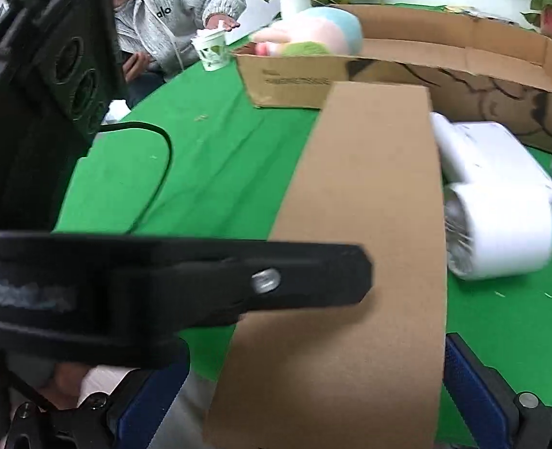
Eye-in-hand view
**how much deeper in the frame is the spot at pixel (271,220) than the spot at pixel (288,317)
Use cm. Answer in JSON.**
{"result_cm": 12.6}

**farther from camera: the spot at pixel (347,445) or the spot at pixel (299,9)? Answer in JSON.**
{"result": "spot at pixel (299,9)"}

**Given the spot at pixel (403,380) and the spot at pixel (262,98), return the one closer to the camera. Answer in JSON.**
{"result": "spot at pixel (403,380)"}

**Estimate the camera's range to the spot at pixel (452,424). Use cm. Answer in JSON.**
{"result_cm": 10.9}

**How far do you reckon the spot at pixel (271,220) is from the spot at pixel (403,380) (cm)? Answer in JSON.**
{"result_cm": 16.7}

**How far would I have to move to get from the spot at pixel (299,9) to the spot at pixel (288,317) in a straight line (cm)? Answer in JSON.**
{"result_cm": 85.1}

